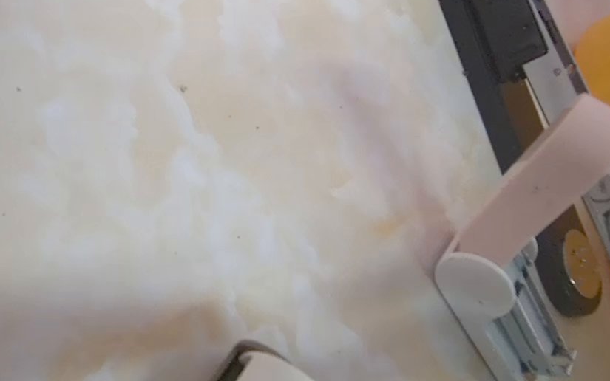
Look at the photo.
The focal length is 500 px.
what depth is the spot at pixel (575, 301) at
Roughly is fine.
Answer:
about 24cm
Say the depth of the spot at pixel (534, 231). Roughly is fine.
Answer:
about 17cm
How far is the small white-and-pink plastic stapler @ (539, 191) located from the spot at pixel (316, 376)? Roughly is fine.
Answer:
about 8cm
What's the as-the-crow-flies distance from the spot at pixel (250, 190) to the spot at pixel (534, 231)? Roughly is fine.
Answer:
about 9cm
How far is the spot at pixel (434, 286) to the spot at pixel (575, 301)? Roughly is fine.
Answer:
about 8cm
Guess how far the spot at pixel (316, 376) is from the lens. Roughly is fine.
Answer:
about 15cm
